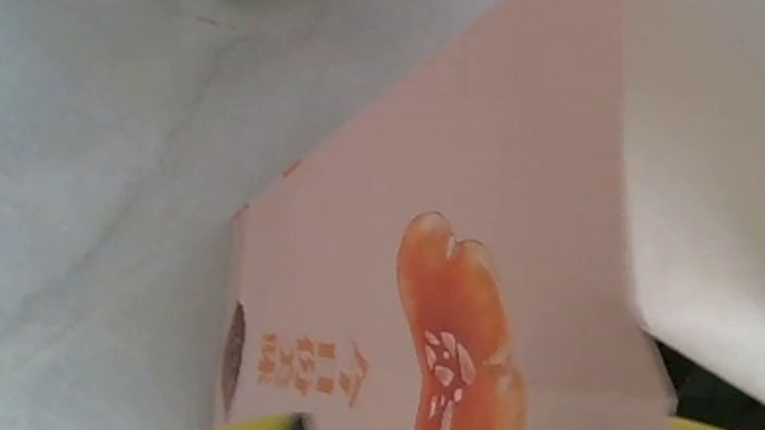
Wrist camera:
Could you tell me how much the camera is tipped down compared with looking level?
70°
